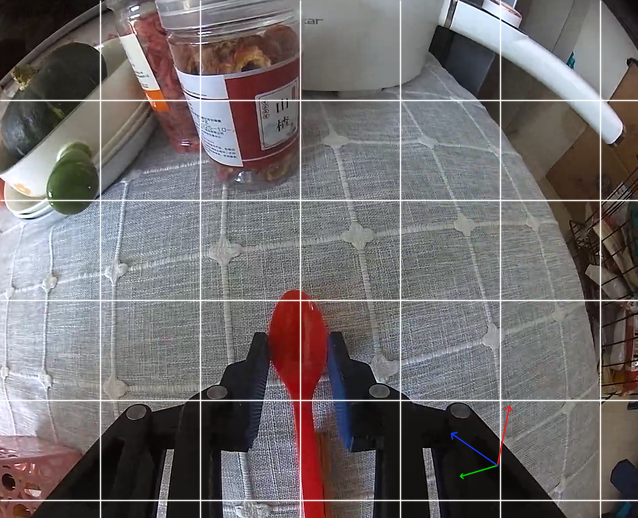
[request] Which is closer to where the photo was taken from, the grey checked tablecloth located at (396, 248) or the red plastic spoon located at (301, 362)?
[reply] The red plastic spoon
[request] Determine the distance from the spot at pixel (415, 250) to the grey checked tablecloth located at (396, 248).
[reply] 1.2 centimetres
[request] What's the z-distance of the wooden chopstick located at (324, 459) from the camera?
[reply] 10.1 centimetres
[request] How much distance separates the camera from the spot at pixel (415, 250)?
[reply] 14.3 centimetres
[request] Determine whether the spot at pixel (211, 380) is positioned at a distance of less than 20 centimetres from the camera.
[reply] Yes
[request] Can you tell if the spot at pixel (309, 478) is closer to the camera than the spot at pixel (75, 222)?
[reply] Yes
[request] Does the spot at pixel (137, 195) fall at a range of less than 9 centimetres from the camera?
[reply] No
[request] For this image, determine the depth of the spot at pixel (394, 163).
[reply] 16.4 centimetres
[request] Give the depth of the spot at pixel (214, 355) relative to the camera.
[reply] 11.7 centimetres
